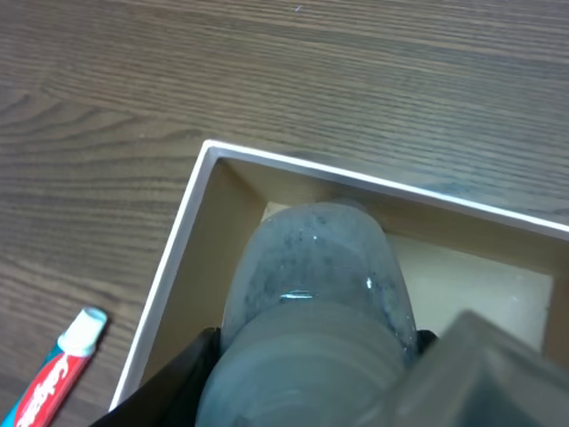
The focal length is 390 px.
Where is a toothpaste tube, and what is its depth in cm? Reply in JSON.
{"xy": [66, 359], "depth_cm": 22.8}
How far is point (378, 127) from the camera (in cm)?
25.8
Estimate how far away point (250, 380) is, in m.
0.073
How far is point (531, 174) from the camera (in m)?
0.240
